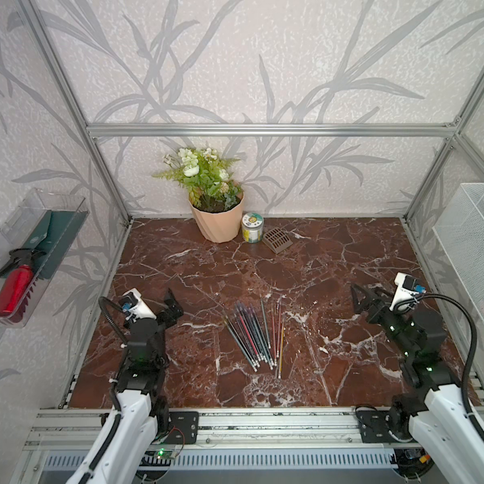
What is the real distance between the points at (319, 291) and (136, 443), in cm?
66.5
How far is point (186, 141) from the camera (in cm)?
101.4
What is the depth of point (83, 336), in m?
0.965
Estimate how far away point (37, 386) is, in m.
0.781
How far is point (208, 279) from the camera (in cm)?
104.2
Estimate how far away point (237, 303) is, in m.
0.976
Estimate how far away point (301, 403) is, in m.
0.792
